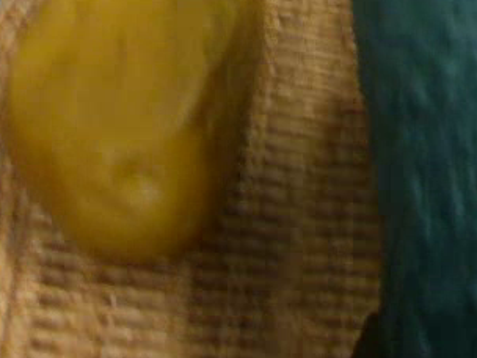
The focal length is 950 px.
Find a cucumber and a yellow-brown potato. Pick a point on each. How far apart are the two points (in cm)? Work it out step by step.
Cucumber: pixel (469, 126), depth ≈ 13.6 cm
Yellow-brown potato: pixel (138, 82), depth ≈ 21.1 cm
Difference in the image plane ≈ 6.2 cm
Depth difference = 21.1 − 13.6 = 7.5 cm
Distance = √(difference in the image plane² + depth difference²) = √(6.2² + 7.5²) = 9.7 cm
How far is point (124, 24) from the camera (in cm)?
21.5
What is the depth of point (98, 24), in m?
0.216
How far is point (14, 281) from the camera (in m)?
0.240
